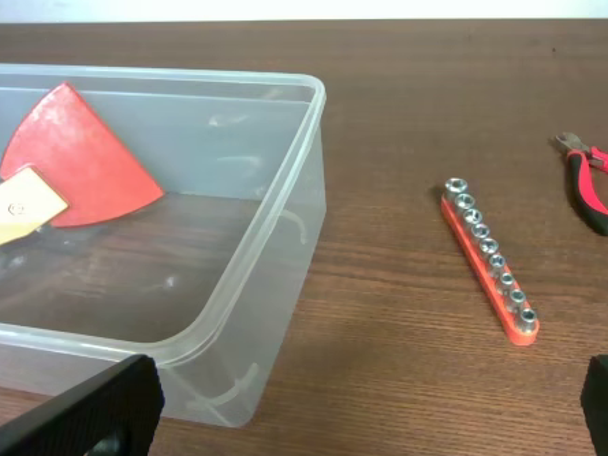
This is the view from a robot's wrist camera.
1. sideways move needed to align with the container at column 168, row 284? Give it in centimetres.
left: 13.0 cm
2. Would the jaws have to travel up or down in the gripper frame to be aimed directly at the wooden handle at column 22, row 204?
down
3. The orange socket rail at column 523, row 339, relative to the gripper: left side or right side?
right
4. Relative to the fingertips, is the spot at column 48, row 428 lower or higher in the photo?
lower
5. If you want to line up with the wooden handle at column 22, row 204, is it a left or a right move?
left
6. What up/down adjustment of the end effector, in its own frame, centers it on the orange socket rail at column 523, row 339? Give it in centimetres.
down: 8.9 cm
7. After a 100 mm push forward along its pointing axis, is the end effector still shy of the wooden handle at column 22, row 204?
yes
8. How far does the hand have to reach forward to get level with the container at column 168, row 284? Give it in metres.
0.171 m
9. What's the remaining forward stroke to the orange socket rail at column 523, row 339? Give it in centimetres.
11.9 cm
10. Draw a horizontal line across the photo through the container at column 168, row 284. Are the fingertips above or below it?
below
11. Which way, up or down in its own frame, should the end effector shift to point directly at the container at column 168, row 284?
down
